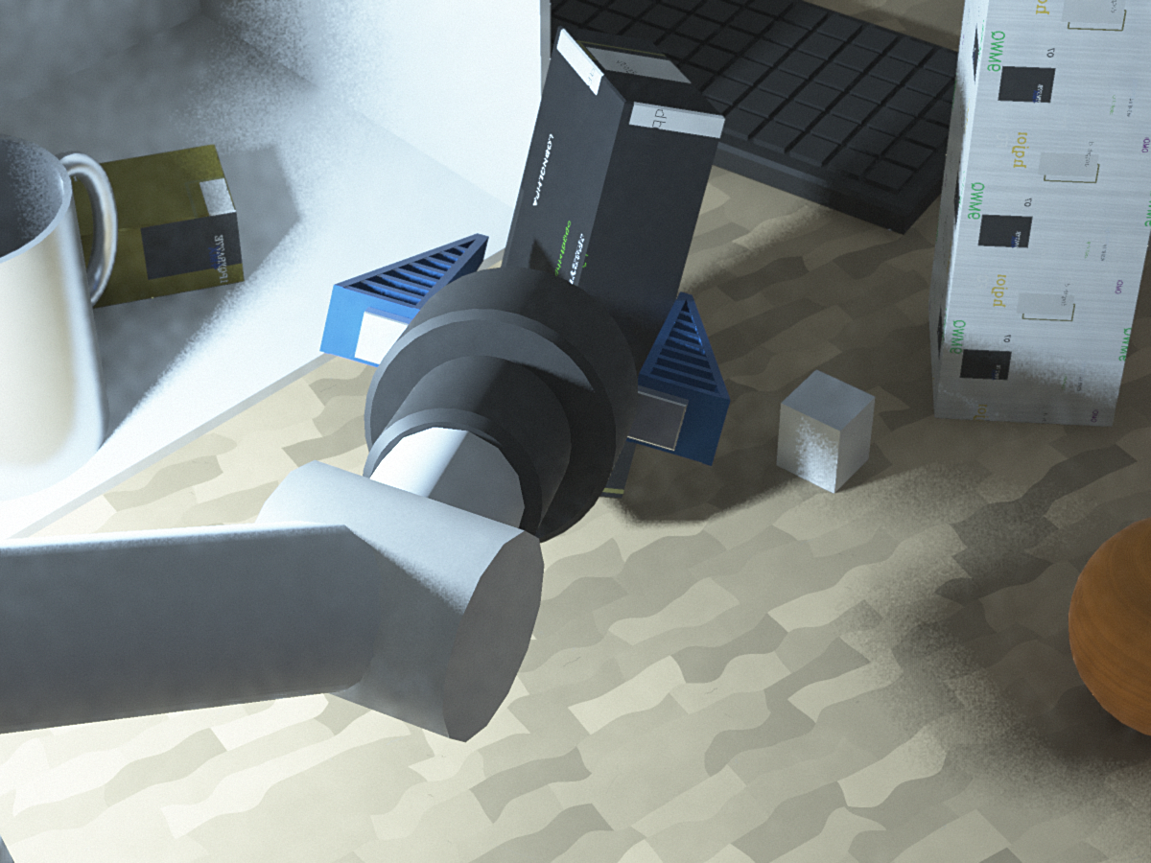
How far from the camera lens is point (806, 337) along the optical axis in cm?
102.7

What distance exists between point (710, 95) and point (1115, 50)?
0.295 meters

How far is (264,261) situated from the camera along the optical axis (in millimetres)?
1056

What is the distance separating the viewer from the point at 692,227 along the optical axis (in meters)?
0.873

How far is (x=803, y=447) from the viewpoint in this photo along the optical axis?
95.2cm

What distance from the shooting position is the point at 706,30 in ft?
3.846

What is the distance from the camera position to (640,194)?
862 mm

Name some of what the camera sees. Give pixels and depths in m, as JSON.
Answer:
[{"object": "block", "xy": [825, 431], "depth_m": 0.939}]

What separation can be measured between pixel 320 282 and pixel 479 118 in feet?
0.336

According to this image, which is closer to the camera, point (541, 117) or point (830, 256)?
point (541, 117)

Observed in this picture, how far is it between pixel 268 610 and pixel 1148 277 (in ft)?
1.915

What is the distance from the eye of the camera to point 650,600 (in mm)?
912

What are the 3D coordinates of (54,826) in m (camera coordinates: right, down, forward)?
(-0.178, 0.134, 0.832)

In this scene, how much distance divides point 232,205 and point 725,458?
234 mm

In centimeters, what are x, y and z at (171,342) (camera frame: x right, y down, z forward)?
(-16.8, -3.7, 101.5)

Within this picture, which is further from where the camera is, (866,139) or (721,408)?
(866,139)

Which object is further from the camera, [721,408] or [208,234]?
[208,234]

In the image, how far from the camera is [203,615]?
0.569 meters
